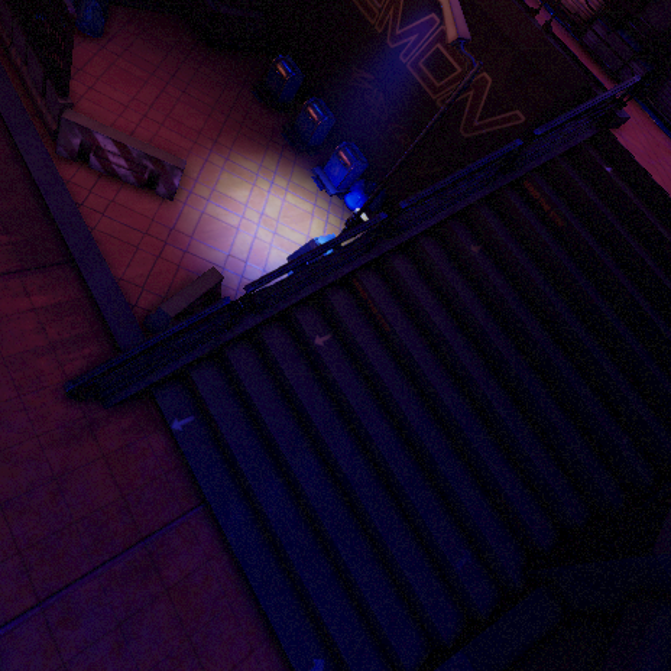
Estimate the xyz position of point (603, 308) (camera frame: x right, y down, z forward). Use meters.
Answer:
(5.02, -0.53, 8.93)

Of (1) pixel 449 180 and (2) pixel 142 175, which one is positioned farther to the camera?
(2) pixel 142 175

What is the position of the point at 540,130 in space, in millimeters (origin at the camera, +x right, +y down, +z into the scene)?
(3613, -3645, 8197)

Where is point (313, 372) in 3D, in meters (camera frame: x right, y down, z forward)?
(-0.42, 0.65, 8.47)

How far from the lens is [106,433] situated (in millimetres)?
7364

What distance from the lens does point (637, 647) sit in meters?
5.72

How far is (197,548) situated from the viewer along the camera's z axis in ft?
23.9

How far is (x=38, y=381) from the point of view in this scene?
23.6 feet

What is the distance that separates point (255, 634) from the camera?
718 centimetres

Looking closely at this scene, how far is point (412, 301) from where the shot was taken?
876 cm

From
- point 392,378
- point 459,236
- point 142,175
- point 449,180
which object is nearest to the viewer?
point 449,180

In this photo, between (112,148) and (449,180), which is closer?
(449,180)

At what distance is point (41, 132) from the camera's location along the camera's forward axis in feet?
30.6

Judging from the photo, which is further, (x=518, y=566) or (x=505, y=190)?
(x=505, y=190)

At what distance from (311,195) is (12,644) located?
1109 cm

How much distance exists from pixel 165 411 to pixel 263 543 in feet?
8.93

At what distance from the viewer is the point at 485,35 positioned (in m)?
10.9

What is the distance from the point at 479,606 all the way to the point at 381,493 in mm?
2172

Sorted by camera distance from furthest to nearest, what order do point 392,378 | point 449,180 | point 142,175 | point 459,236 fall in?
point 142,175 > point 459,236 > point 392,378 > point 449,180

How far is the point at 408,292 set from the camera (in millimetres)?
8766

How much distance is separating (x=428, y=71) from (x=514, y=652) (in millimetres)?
12702

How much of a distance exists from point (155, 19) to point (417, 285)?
11.9 metres

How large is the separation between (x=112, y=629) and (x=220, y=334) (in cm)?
443
